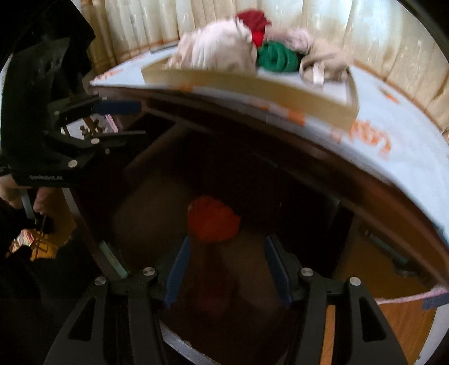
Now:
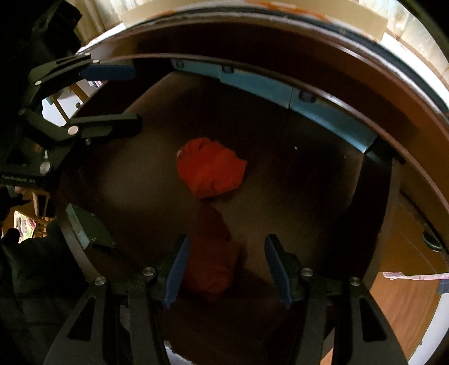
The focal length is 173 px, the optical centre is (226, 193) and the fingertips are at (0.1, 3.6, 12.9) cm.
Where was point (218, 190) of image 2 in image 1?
[219, 238]
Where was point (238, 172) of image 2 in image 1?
[234, 225]
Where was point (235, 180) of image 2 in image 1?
[232, 231]
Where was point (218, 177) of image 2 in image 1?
[219, 228]
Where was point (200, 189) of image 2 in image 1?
[205, 238]
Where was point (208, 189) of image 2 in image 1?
[211, 237]
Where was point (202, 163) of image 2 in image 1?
[207, 217]
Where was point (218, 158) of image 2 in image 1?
[219, 213]
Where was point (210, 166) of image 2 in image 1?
[213, 220]
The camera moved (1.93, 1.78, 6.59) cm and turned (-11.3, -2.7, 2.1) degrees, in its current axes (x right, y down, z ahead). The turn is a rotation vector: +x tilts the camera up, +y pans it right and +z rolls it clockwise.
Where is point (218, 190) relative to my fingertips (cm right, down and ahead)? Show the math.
In image 1: (219, 238)
Lens distortion: small
With the camera's turn undone = (219, 238) rotated by (11.3, 2.7, -2.1) degrees = (228, 203)
Disparity in y = 203 - 190 = 13 px
Pixels from centre = 203 - 193 = 10 px
Depth = (focal length · move down - pixels from centre · move ahead) / disparity = (173 · 1.78 - 10 · 6.59) / 13 = (307.94 - 65.9) / 13 = 242.04 / 13 = 18.6 cm
Right of the camera = (x - centre x) · depth / focal length = (218 - 226) · 18.6 / 173 = -0.9 cm
Down from the camera = (y - centre y) · depth / focal length = (190 - 193) · 18.6 / 173 = -0.3 cm
Offset = (right, down, depth) - fingertips = (-0.9, -0.3, 18.6) - (0.1, 3.6, 12.9) = (-1.0, -3.9, 5.7) cm
Between the fingers? no
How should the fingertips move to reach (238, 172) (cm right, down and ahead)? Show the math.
In image 1: (234, 225)
Lens distortion: too large to triangulate
Depth by eye ≈ 18.1 cm
Right of the camera = (x - centre x) · depth / focal length = (238 - 226) · 18.1 / 173 = 1.3 cm
Down from the camera = (y - centre y) · depth / focal length = (172 - 193) · 18.1 / 173 = -2.2 cm
Offset = (right, down, depth) - fingertips = (1.3, -2.2, 18.1) - (0.1, 3.6, 12.9) = (1.2, -5.8, 5.2) cm
Between the fingers? no
